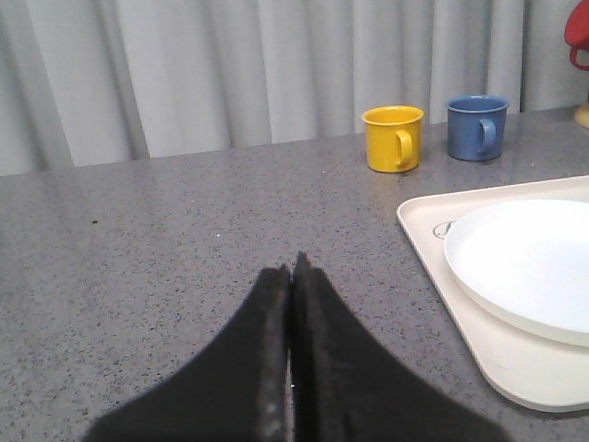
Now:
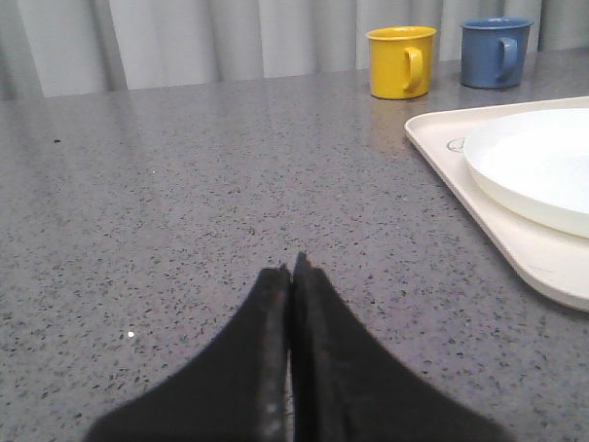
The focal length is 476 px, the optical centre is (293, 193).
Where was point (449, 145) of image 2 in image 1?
[435, 230]
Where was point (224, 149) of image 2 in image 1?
[242, 232]
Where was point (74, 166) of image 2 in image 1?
[114, 252]
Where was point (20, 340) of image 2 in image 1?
hidden
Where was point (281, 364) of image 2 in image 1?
on the gripper
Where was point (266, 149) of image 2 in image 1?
[278, 231]
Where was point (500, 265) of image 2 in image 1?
[471, 361]
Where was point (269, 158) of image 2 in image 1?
[281, 242]
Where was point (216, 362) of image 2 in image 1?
on the gripper
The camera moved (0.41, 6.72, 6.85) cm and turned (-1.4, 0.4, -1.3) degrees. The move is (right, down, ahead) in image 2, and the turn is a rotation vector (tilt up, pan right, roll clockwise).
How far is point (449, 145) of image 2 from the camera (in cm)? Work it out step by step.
Match in image 1: (435, 230)
Lens distortion: small
Without the rotation = (435, 230) rotated by (1.4, -0.4, 1.3) degrees = (430, 221)
Shift in y = 221 - 145 = 76 px
Pixels from centre = 221 - 193 = 28 px
Depth = (focal length * move down - pixels from centre * move ahead) / shift = (476 * 6.72 - 28 * 6.85) / 76 = (3198.72 - 191.8) / 76 = 3006.92 / 76 = 39.6 cm
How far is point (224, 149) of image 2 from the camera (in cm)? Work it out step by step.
Match in image 1: (242, 232)
Lens distortion: small
Without the rotation = (242, 232) rotated by (1.4, -0.4, 1.3) degrees = (238, 219)
Shift in y = 219 - 149 = 70 px
Pixels from centre = 219 - 193 = 26 px
Depth = (focal length * move down - pixels from centre * move ahead) / shift = (476 * 6.72 - 26 * 6.85) / 70 = (3198.72 - 178.1) / 70 = 3020.62 / 70 = 43.2 cm
